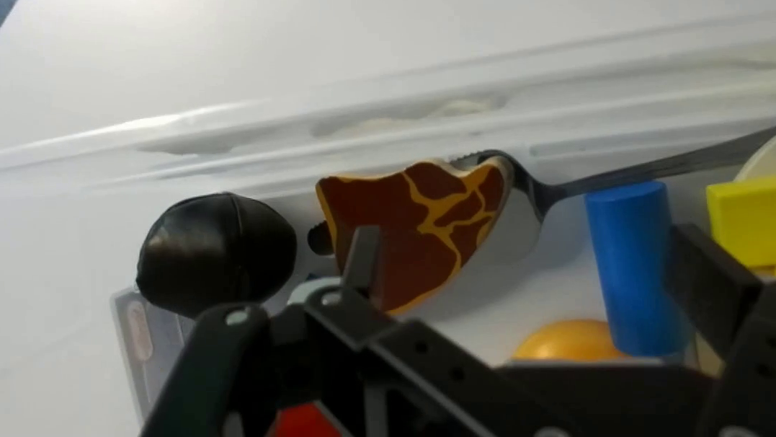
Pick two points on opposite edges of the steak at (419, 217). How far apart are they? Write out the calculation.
True size ≈ 5.4 cm
Edge pixels: (411, 165), (432, 292)
Size in pixels = sqrt((432 - 411)^2 + (292 - 165)^2) = 129 px
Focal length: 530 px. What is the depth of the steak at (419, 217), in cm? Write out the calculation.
Depth = focal length * true size / size in pixels = 530 * 5.4 / 129 = 22.2 cm
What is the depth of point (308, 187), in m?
0.250
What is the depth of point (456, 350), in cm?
9.1
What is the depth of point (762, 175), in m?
0.193
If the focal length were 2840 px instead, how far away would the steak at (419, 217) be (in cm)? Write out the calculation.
Depth = focal length * true size / size in pixels = 2840 * 5.4 / 129 = 118.9 cm
